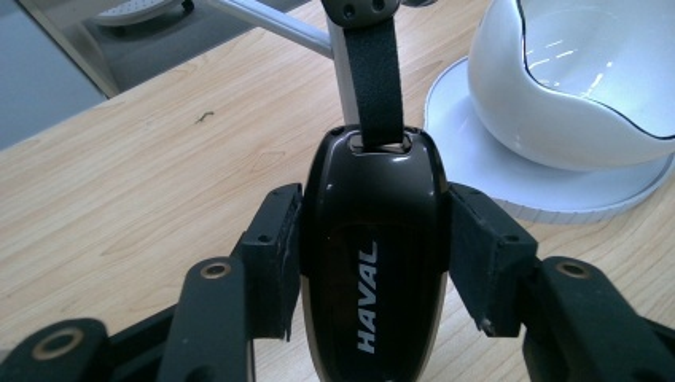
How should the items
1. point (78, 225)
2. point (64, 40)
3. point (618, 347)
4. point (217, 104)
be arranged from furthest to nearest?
point (64, 40)
point (217, 104)
point (78, 225)
point (618, 347)

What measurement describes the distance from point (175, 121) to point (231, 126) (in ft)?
0.193

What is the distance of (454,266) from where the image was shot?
93 mm

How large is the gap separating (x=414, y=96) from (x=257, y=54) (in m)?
0.177

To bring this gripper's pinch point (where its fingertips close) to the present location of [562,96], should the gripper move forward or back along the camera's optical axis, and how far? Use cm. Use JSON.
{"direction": "forward", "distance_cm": 5.0}

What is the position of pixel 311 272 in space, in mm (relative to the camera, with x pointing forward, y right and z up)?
(95, -7, -23)

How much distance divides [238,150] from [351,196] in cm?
22.4

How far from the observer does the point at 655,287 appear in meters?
0.194

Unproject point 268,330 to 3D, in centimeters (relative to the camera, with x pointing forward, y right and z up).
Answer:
(7.7, -1.5, -3.1)

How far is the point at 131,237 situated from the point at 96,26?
1.930 m

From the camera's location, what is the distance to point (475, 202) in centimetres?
8.9

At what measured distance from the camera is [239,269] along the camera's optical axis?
6.9cm

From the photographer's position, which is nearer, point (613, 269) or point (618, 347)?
point (618, 347)

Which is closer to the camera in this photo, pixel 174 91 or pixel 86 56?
pixel 174 91

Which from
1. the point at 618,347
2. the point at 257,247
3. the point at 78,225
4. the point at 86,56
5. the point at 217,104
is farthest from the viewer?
the point at 86,56

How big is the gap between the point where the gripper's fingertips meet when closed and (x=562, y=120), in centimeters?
12.5

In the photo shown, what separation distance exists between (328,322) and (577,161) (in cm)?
17.2

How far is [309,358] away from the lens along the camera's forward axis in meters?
0.197

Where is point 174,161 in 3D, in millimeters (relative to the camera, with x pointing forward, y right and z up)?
(295, -139, 25)

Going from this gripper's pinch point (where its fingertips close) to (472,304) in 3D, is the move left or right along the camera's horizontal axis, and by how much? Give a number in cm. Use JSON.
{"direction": "right", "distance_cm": 2.2}

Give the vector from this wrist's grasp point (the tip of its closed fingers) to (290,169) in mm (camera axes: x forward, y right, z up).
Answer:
(162, -47, 23)

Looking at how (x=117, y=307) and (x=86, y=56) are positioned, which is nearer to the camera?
(x=117, y=307)

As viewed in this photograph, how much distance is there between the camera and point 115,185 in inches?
11.39

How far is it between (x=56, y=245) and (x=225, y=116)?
167mm

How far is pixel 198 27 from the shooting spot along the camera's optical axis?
155.6cm

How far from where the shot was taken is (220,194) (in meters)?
0.270

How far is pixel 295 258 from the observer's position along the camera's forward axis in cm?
9.1
